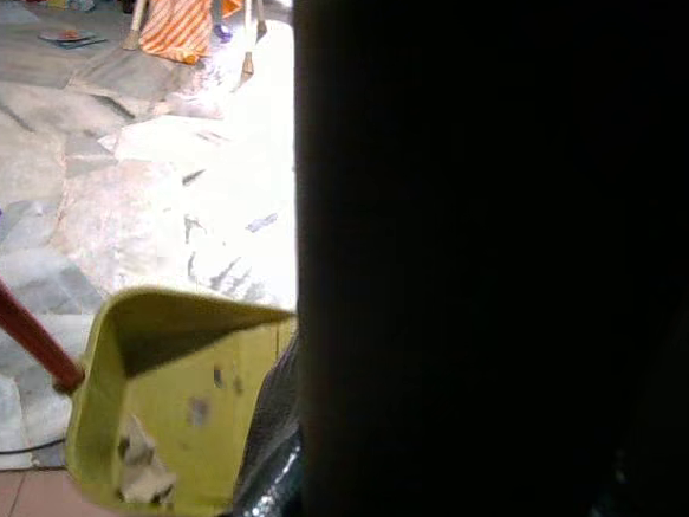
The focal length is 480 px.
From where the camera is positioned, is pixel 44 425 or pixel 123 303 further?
pixel 44 425

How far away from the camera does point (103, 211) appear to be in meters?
1.223

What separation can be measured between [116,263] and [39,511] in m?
0.525

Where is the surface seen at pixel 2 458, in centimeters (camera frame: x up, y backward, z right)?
(-32.2, -78.2, -55.1)

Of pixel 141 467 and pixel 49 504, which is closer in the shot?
pixel 141 467

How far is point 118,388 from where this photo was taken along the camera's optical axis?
1.958 ft

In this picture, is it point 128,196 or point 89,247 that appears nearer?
point 89,247

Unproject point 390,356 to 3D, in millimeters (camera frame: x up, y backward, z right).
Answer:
(-14, -68, 6)

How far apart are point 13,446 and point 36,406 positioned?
2.77 inches

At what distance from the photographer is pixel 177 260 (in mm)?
1146

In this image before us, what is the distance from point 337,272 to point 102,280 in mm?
1129

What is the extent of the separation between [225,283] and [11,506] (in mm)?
546

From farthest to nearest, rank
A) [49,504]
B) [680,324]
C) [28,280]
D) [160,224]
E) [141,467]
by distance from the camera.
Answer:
[160,224] > [28,280] > [49,504] > [141,467] > [680,324]

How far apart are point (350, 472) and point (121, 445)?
589 mm

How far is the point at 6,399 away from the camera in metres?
0.843

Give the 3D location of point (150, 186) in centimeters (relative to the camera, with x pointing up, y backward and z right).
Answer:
(20.2, -133.7, -54.1)

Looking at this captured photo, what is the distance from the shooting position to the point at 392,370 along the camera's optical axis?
0.069m

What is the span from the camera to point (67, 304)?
0.998 metres

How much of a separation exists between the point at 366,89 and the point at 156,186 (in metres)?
1.401

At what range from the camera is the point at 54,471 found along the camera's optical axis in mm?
782

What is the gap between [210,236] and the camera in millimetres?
1231

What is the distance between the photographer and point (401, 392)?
0.231 feet

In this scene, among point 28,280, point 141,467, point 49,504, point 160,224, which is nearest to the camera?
point 141,467
